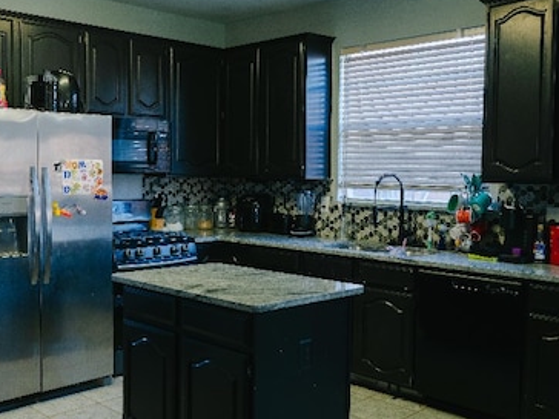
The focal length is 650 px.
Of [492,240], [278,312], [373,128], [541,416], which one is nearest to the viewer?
[278,312]

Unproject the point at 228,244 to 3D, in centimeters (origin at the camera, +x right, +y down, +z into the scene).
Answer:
(-40, 27, 505)

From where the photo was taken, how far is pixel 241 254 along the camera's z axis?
196 inches

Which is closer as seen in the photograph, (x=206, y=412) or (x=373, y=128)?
(x=206, y=412)

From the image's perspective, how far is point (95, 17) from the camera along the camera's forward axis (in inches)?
196

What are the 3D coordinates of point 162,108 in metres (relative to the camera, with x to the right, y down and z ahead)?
(-0.94, -0.81, 5.11)

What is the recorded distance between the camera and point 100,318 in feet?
13.7

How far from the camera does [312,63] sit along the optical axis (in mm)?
5029

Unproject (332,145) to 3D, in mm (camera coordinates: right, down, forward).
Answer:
(411, -512, 5231)

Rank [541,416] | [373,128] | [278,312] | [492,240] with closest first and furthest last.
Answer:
[278,312] → [541,416] → [492,240] → [373,128]

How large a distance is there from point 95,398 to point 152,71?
8.23ft

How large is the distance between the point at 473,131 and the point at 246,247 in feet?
5.90

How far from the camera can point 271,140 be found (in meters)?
5.20

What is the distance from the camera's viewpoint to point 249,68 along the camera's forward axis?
5.33 m

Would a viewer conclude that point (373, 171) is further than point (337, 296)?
Yes

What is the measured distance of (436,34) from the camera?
15.2ft

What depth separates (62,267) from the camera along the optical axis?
155 inches

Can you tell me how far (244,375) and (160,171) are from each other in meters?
2.88

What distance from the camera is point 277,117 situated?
516 centimetres

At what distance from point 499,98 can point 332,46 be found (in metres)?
1.64

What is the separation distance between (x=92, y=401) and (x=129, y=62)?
2.50 metres

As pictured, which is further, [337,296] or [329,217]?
[329,217]

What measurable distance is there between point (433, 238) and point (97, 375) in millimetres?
2428
